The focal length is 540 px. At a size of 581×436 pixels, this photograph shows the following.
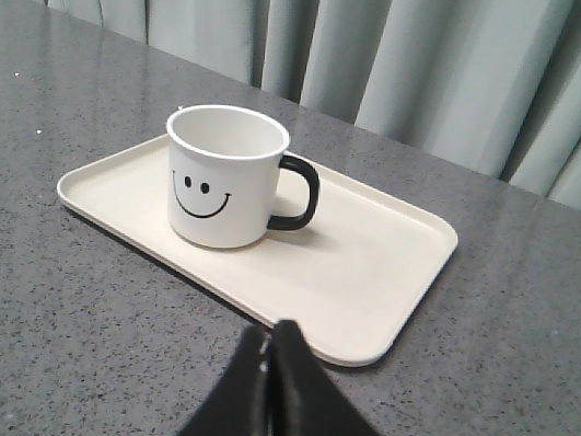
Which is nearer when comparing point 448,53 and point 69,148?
point 69,148

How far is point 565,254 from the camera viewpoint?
0.519 m

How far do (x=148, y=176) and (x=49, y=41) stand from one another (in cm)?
38.5

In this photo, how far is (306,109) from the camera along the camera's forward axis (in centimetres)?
70.9

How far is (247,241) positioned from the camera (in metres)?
0.425

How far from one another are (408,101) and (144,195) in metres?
0.360

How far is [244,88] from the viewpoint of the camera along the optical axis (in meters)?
0.732

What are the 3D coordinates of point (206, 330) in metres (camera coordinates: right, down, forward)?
(-0.056, 0.075, 0.357)

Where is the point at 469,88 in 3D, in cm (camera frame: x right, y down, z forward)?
(20.1, -14.6, 61.7)

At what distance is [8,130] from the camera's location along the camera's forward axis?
1.721ft

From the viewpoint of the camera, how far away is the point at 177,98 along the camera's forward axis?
2.184ft

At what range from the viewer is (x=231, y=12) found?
71.8 cm

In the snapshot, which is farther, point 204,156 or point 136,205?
point 136,205

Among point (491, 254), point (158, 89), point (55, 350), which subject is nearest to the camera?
point (55, 350)

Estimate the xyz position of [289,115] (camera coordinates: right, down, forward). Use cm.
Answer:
(-0.2, -13.0, 68.2)

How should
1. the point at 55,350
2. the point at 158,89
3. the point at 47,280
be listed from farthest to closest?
the point at 158,89 → the point at 47,280 → the point at 55,350

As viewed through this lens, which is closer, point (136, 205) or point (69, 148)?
point (136, 205)

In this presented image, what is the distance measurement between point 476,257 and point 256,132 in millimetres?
224

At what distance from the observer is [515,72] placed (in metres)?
0.574

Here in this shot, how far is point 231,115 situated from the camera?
44.4 cm

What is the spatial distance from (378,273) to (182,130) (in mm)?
193

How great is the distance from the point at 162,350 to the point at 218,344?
0.117 feet

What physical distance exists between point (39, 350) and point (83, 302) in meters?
0.045
